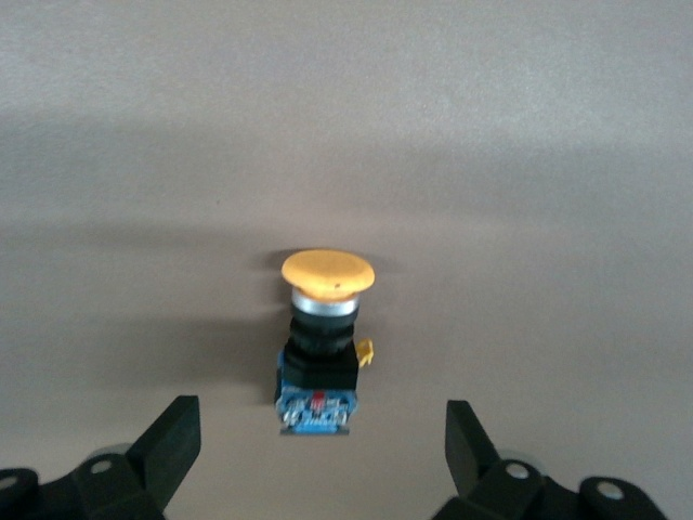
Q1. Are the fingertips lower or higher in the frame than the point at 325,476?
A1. higher

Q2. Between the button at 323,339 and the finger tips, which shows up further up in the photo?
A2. the button at 323,339

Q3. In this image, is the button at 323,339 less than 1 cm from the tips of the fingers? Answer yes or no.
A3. no

